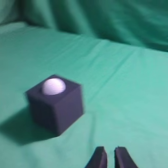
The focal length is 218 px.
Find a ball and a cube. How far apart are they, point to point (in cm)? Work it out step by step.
Ball: pixel (53, 86), depth ≈ 41.9 cm
Cube: pixel (56, 104), depth ≈ 40.2 cm
Gap across the image ≈ 3.6 cm
Depth gap = 41.9 - 40.2 = 1.7 cm
Straight-line distance = √(gap across the image² + depth gap²) = √(3.6² + 1.7²) = 4.0 cm
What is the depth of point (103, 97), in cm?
53.9
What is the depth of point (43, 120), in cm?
43.9
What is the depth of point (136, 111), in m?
0.492
